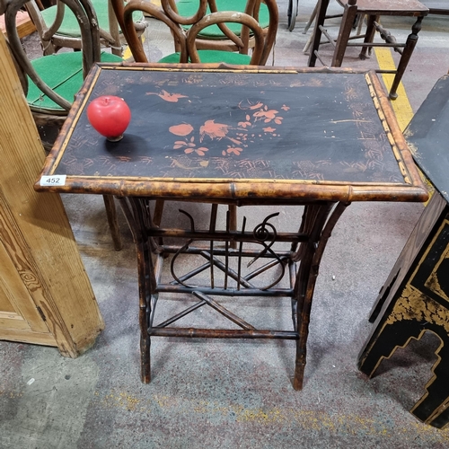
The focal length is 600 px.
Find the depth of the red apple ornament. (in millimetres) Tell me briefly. Looking through the camera, the red apple ornament is about 902 millimeters away.
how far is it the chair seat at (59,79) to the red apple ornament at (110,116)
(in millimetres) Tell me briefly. The chair seat at (59,79) and the red apple ornament at (110,116) are 625 millimeters apart.
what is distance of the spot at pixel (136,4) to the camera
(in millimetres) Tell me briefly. From the lens, the spot at pixel (136,4) is about 1218 millimeters away.
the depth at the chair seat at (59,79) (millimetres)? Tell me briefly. In this image, the depth of the chair seat at (59,79) is roughly 1452 millimeters.
